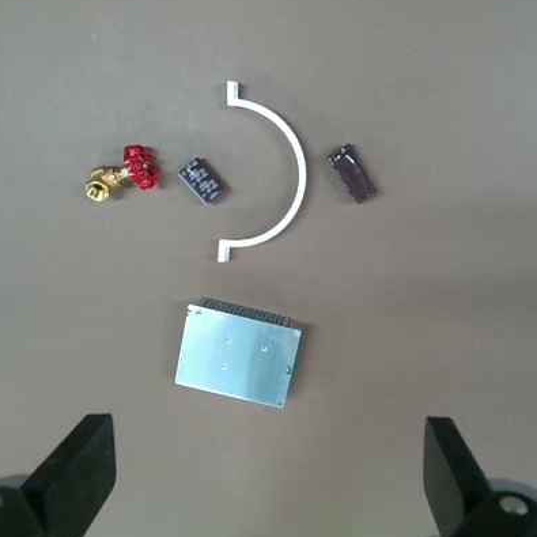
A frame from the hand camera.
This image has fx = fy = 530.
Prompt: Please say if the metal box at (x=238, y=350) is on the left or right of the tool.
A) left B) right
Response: A

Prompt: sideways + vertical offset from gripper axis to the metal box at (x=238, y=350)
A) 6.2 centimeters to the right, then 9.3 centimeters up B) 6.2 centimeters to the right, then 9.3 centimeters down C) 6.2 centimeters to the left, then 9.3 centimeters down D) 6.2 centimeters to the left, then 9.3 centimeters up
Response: C

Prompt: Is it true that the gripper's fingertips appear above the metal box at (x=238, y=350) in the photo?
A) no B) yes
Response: A

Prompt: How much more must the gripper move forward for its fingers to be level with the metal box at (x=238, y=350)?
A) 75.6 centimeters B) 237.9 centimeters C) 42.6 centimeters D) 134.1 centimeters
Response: C

